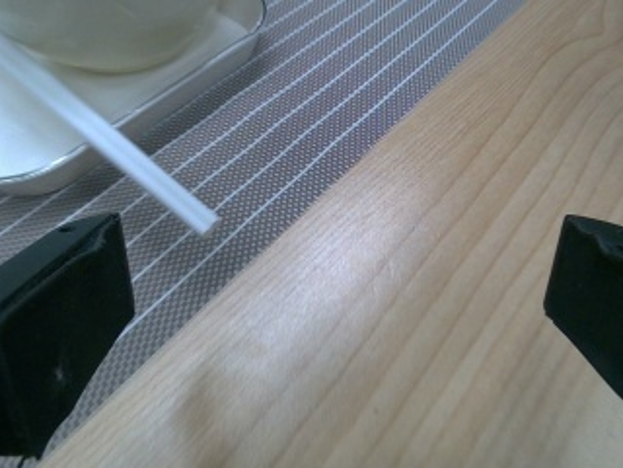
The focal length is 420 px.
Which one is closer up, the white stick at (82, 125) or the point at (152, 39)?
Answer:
It's the white stick at (82, 125).
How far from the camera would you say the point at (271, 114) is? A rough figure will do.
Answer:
Roughly 19 centimeters.
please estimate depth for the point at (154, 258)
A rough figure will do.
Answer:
The point at (154, 258) sits about 15 centimeters away.
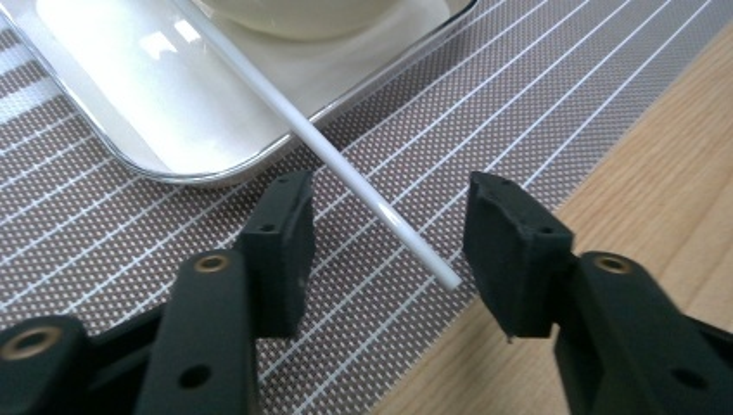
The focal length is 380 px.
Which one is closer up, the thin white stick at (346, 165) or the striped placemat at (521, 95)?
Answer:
It's the thin white stick.
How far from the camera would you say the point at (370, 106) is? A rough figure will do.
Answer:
Roughly 14 centimeters.
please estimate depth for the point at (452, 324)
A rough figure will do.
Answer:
The point at (452, 324) sits about 11 centimeters away.
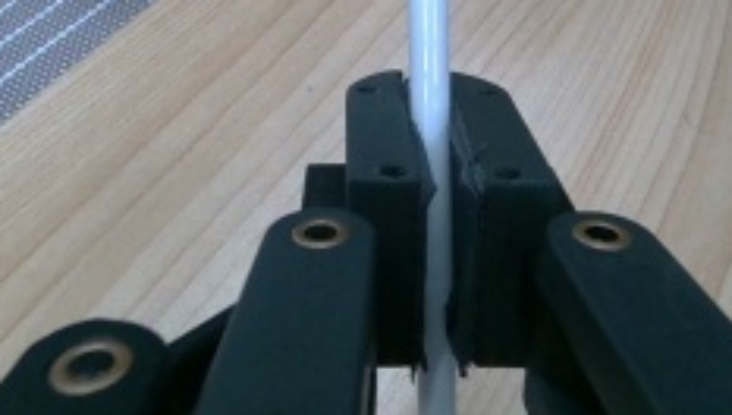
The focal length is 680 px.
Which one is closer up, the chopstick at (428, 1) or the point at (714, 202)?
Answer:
It's the chopstick at (428, 1).
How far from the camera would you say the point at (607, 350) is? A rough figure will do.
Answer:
Roughly 6 centimeters.
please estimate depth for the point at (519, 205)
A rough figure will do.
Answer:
The point at (519, 205) sits about 8 centimeters away.
